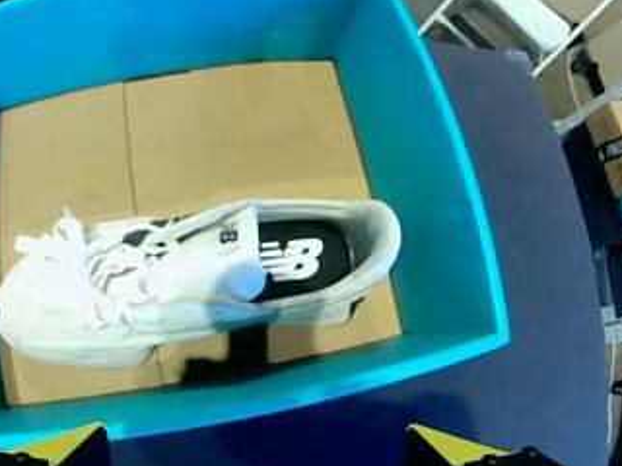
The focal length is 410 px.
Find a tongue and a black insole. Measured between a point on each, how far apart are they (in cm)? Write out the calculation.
Tongue: pixel (216, 263), depth ≈ 22.3 cm
Black insole: pixel (306, 257), depth ≈ 29.2 cm
Offset in the image plane ≈ 5.7 cm
Depth offset = 29.2 - 22.3 = 6.9 cm
Straight-line distance = √(offset in the image plane² + depth offset²) = √(5.7² + 6.9²) = 8.9 cm
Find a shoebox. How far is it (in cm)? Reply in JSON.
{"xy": [121, 28], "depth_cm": 27.2}
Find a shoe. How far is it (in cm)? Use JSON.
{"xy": [96, 296], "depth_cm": 23.6}
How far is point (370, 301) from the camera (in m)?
0.35
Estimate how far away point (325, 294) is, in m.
0.25
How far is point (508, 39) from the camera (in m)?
1.47
